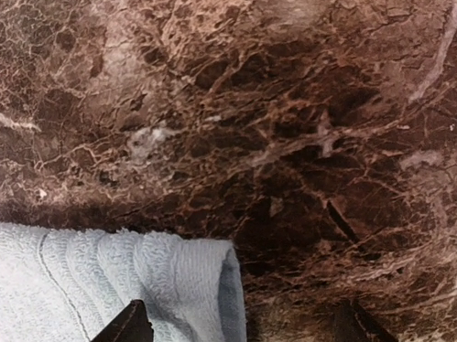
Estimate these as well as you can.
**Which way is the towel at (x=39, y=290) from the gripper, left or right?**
Left, no doubt.

